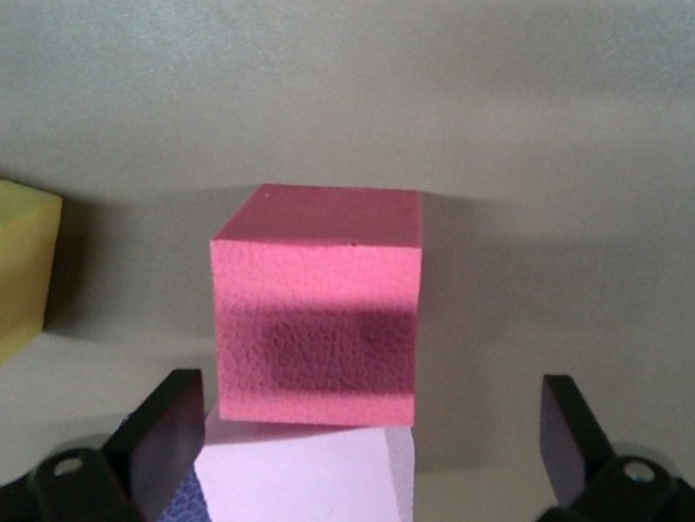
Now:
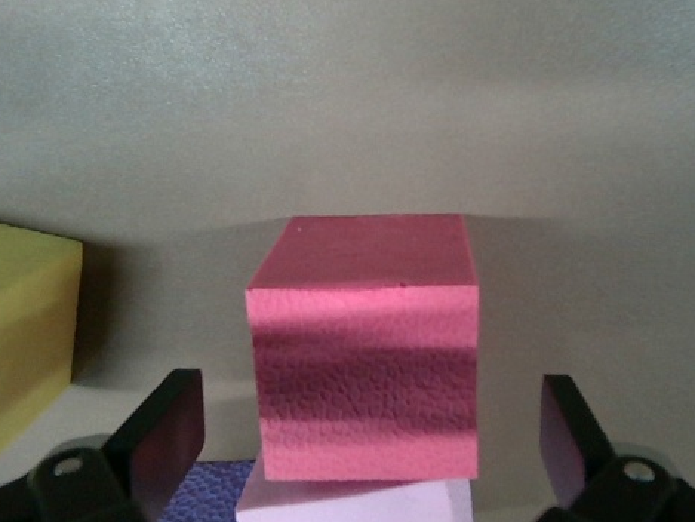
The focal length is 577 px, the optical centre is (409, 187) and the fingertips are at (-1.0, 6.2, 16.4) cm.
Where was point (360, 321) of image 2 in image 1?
[312, 274]
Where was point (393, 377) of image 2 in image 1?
[341, 328]
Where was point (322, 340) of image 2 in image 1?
[277, 290]
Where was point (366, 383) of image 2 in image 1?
[316, 333]
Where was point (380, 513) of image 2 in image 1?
[322, 455]
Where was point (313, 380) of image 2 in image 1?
[267, 327]
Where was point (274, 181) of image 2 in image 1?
[247, 150]
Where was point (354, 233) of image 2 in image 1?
[317, 201]
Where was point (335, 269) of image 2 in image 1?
[295, 228]
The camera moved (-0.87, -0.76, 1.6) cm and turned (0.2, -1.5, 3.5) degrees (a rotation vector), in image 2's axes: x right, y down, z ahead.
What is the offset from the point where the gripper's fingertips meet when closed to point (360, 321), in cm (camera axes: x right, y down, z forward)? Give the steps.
In image 1: (312, 274)
Lens distortion: small
With the camera's turn undone = (312, 274) rotated by (-0.2, 1.5, -3.5) degrees = (333, 281)
Parallax in y = 281 - 321 = -40 px
Pixels from centre = 281 - 187 = 94 px
Depth = (focal length × move down - pixels from centre × move ahead) / parallax = (577 × (-0.76) - 94 × 1.6) / (-40) = (-438.52 - 150.4) / (-40) = -588.92 / (-40) = 14.7 cm
Right of the camera = (x - centre x) × depth / focal length = (360 - 409) × 14.7 / 577 = -1.2 cm
Down from the camera = (y - centre y) × depth / focal length = (321 - 187) × 14.7 / 577 = 3.4 cm
Offset = (right, down, depth) - fingertips = (-1.2, 3.4, 14.7) - (-1.0, 6.2, 16.4) = (-0.2, -2.8, -1.7) cm
Between the fingers? no
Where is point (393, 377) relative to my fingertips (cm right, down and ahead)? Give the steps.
In image 1: (341, 328)
Lens distortion: small
With the camera's turn undone = (341, 328) rotated by (-0.2, 1.5, -3.5) degrees = (365, 333)
Parallax in y = 333 - 377 = -44 px
Pixels from centre = 333 - 187 = 146 px
Depth = (focal length × move down - pixels from centre × move ahead) / parallax = (577 × (-0.76) - 146 × 1.6) / (-44) = (-438.52 - 233.6) / (-44) = -672.12 / (-44) = 15.3 cm
Right of the camera = (x - centre x) × depth / focal length = (393 - 409) × 15.3 / 577 = -0.4 cm
Down from the camera = (y - centre y) × depth / focal length = (377 - 187) × 15.3 / 577 = 5.0 cm
Offset = (right, down, depth) - fingertips = (-0.4, 5.0, 15.3) - (-1.0, 6.2, 16.4) = (0.6, -1.2, -1.1) cm
Between the fingers? maybe
